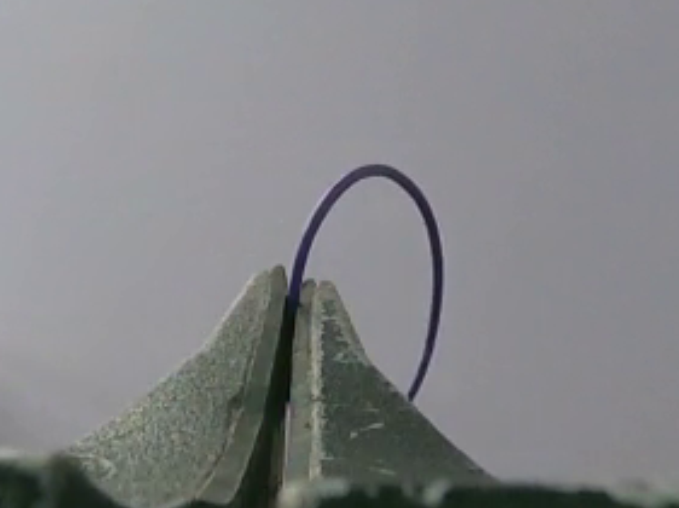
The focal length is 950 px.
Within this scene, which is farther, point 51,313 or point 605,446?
point 51,313

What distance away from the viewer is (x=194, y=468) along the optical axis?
77mm

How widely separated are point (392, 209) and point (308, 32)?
0.129 metres

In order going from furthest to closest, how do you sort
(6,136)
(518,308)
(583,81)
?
(6,136) > (518,308) > (583,81)

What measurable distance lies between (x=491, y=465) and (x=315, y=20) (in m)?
0.317

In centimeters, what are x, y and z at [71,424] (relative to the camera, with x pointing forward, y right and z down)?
(73.4, -20.5, 13.0)

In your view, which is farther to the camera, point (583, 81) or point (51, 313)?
point (51, 313)

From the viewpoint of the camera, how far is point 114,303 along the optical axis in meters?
0.700

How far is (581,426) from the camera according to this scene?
62.1 cm

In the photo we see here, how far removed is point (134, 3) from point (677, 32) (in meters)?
0.358

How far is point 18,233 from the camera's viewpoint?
71.4cm

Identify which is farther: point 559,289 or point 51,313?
point 51,313

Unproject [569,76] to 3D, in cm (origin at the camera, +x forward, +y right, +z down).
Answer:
(57.9, 14.2, -11.0)

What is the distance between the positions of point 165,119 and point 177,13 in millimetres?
74

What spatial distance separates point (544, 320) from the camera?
612mm

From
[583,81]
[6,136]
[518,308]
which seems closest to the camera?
[583,81]

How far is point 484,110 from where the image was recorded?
23.47 inches

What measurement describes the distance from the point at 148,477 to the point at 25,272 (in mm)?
683

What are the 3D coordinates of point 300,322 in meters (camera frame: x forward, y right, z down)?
(0.121, -0.005, 0.009)

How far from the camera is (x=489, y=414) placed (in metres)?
0.635

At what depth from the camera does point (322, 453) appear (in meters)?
0.081

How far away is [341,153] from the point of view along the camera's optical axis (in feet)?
2.052

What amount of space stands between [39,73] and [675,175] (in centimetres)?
44.3
